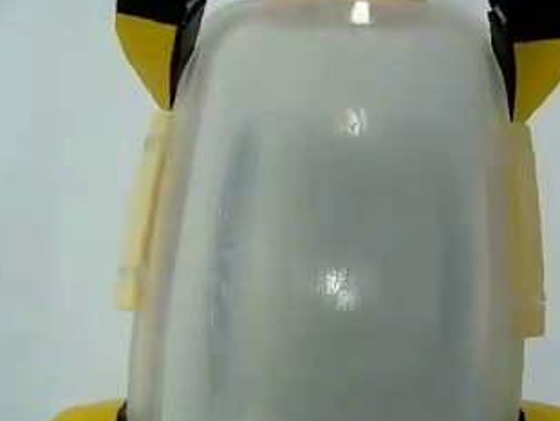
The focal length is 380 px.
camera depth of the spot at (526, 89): 3.9 inches.
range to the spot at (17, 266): 8.1 inches.
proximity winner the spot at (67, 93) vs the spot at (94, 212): The spot at (94, 212).
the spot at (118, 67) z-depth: 9.3 inches.
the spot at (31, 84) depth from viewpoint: 10.1 inches.
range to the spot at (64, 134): 9.0 inches.
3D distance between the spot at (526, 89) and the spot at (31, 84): 13.2 inches.
